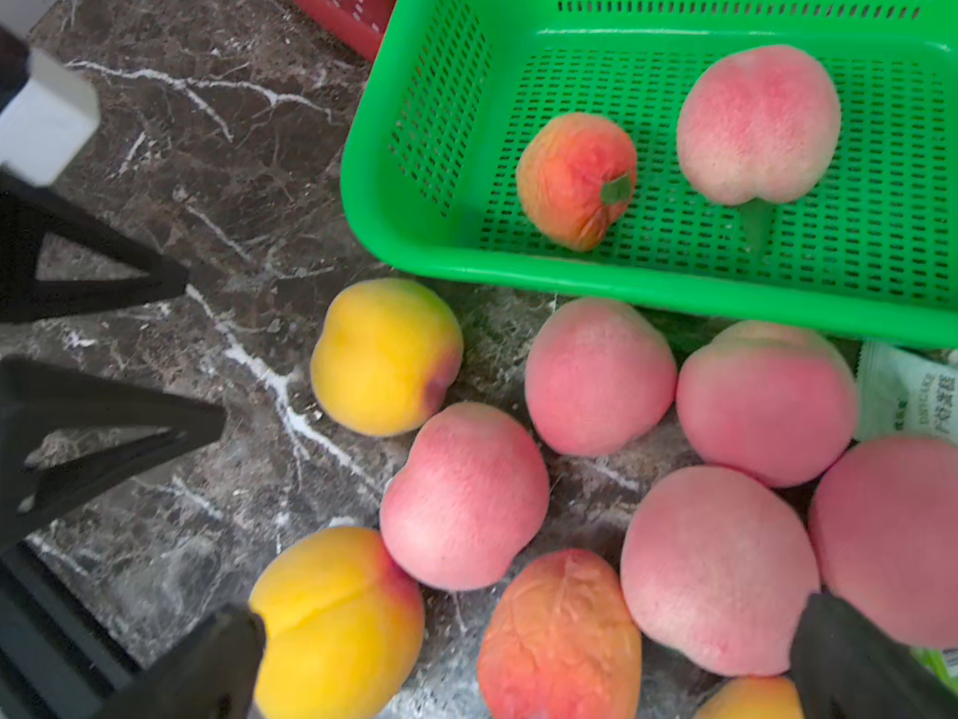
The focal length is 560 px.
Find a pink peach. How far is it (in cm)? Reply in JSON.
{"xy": [910, 526], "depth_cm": 21.4}
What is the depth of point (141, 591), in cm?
34.0
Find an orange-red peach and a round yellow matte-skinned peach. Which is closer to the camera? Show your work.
Orange-red peach: pixel (560, 655), depth ≈ 22.5 cm
Round yellow matte-skinned peach: pixel (337, 602), depth ≈ 24.9 cm
Depths: 22.5 < 24.9
Closer to the camera: orange-red peach
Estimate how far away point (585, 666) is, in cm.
22.2
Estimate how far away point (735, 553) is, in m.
0.216
